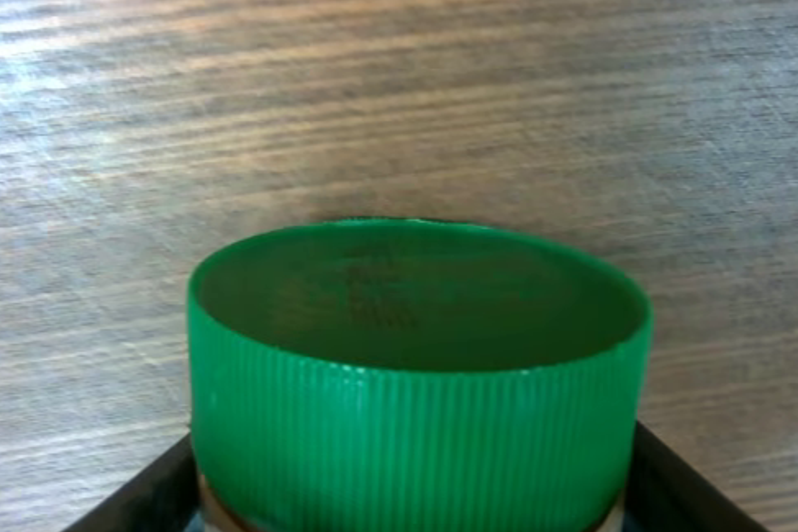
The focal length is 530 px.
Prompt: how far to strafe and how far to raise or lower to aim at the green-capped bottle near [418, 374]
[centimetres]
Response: right 0.1, up 3.5

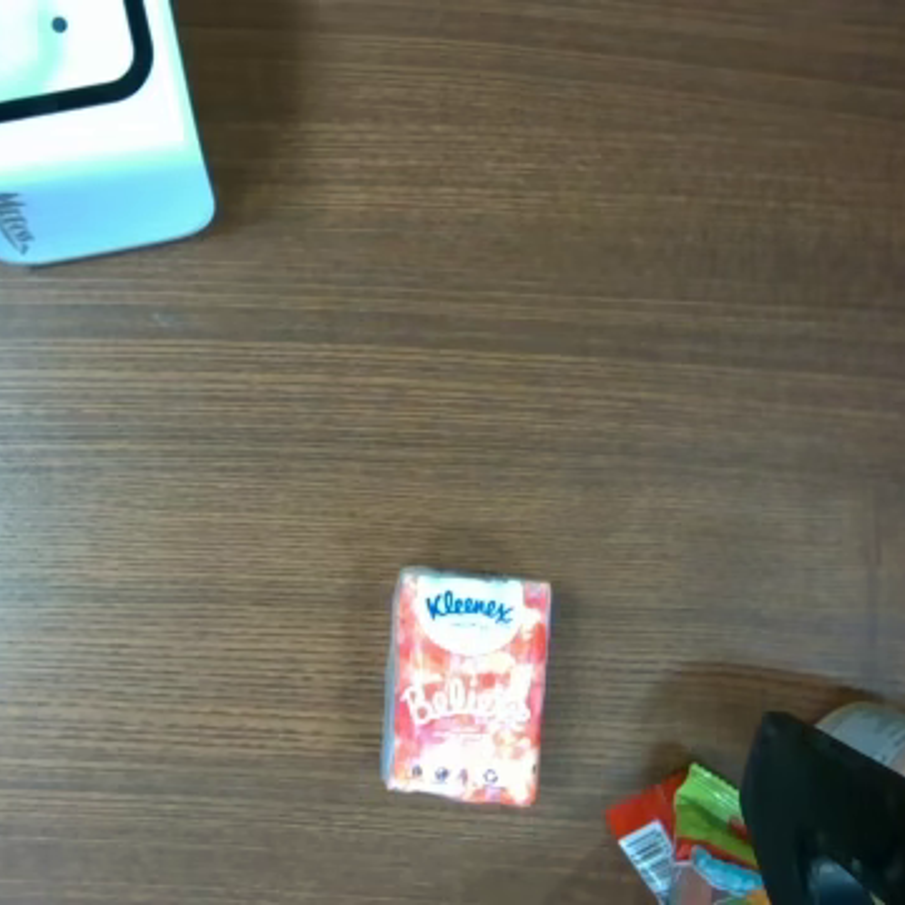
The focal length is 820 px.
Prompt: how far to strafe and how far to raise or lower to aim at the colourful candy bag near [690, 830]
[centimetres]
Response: right 11.8, down 16.7

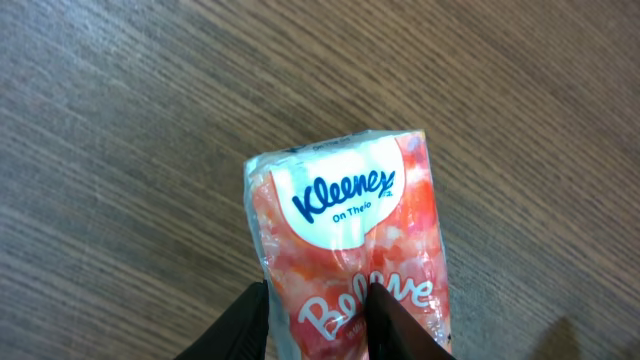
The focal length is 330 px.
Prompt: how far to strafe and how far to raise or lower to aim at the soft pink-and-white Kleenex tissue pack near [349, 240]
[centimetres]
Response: right 0.8, up 2.3

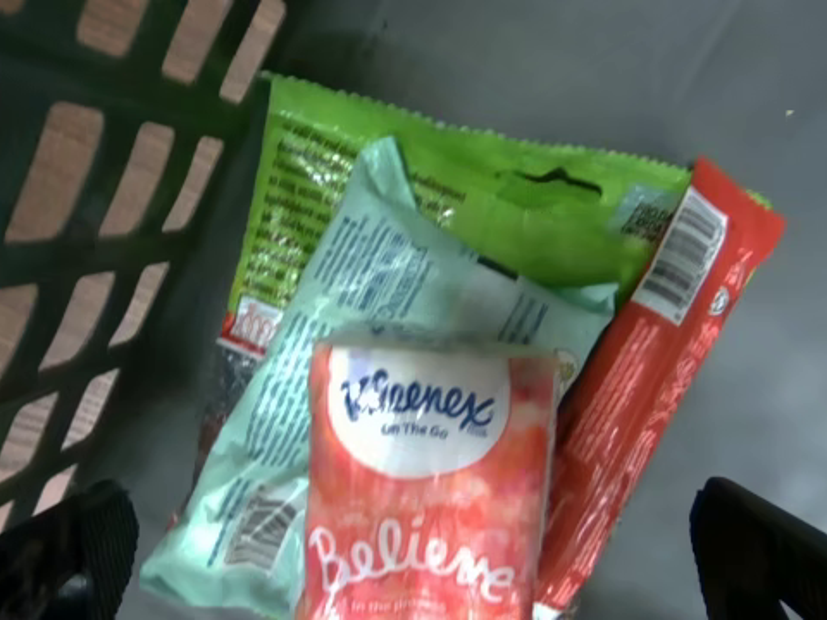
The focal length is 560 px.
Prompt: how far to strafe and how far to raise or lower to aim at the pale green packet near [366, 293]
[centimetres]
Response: left 1.2, up 1.5

